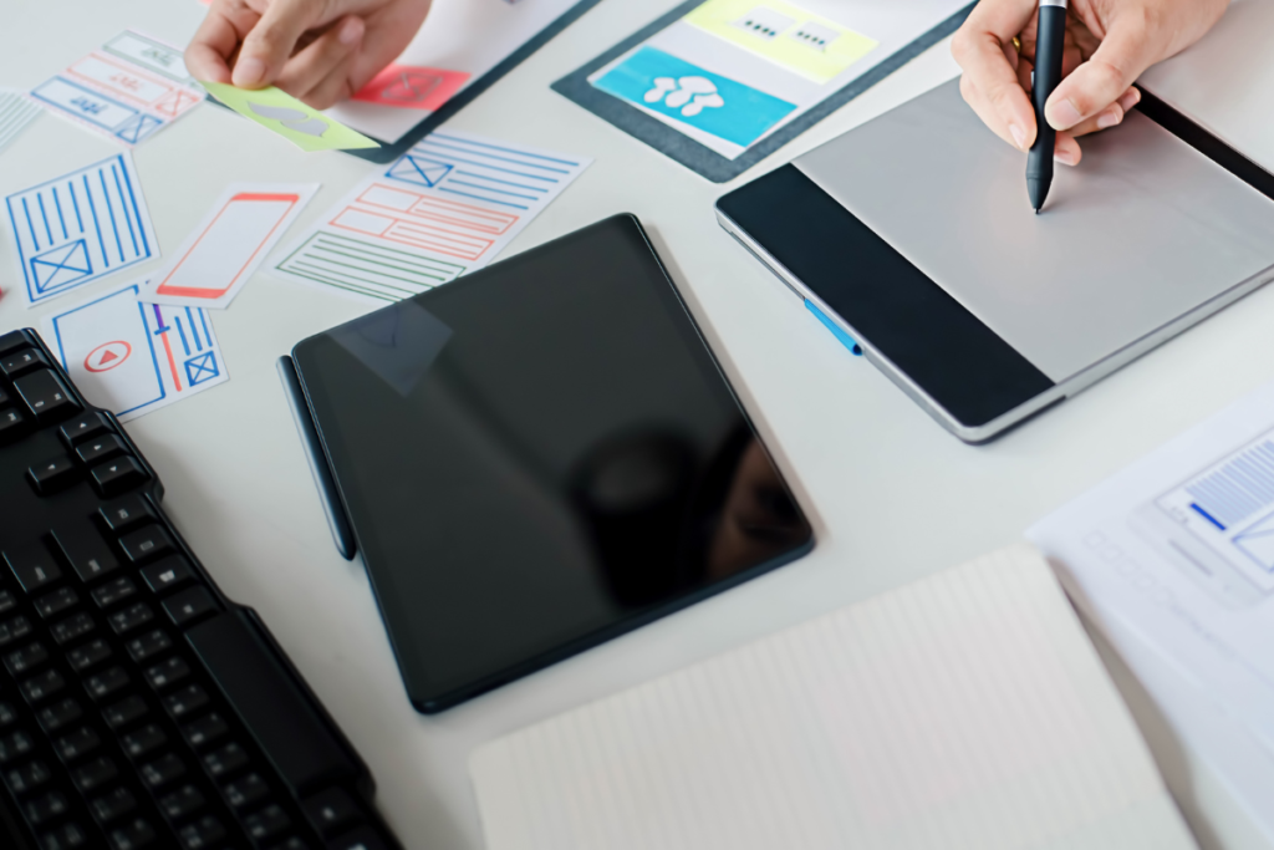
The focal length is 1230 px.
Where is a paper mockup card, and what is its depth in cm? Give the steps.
Pixel: (136, 352)
Opposite edges: (45, 336), (224, 367)
Apparent size = √((224 − 45)² + (367 − 336)²) = 182 px
Physical size ≈ 8.9 cm
Distance from the camera = focal length × physical size ÷ apparent size = 1230 × 8.9 ÷ 182 = 60.1 cm
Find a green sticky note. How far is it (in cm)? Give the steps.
Pixel: (289, 117)
Opposite edges: (200, 84), (378, 147)
Apparent size = √((378 − 200)² + (147 − 84)²) = 189 px
Physical size ≈ 9.7 cm
Distance from the camera = focal length × physical size ÷ apparent size = 1230 × 9.7 ÷ 189 = 63.1 cm
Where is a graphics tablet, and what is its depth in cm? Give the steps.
Pixel: (541, 461)
Opposite edges: (335, 476), (763, 448)
Apparent size = √((763 − 335)² + (476 − 448)²) = 429 px
Physical size ≈ 17.9 cm
Distance from the camera = focal length × physical size ÷ apparent size = 1230 × 17.9 ÷ 429 = 51.3 cm
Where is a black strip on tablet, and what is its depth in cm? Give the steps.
Pixel: (886, 298)
Opposite edges: (748, 184), (1020, 405)
Apparent size = √((1020 − 748)² + (405 − 184)²) = 350 px
Physical size ≈ 14.9 cm
Distance from the camera = focal length × physical size ÷ apparent size = 1230 × 14.9 ÷ 350 = 52.4 cm
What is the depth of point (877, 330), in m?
0.518
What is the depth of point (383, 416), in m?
0.537
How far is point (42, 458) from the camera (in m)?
0.536
